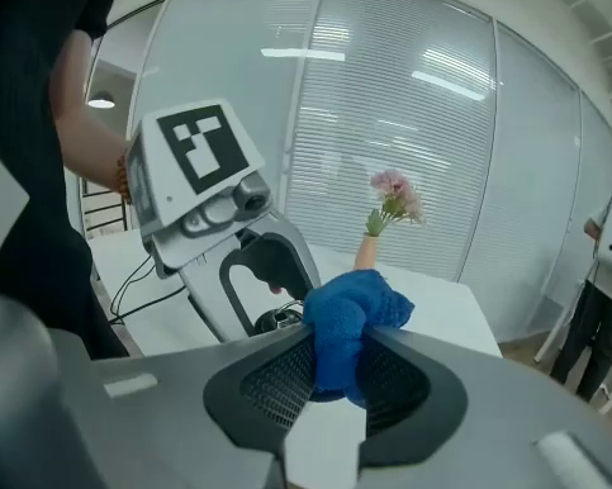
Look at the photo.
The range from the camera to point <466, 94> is 59.0 cm.
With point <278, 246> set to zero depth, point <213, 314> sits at -6.5 cm.
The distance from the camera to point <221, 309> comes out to 13.2 cm.
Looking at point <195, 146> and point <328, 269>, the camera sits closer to point <195, 146>.
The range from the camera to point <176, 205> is 10.3 cm.
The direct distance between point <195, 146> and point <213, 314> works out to 11.2 cm.
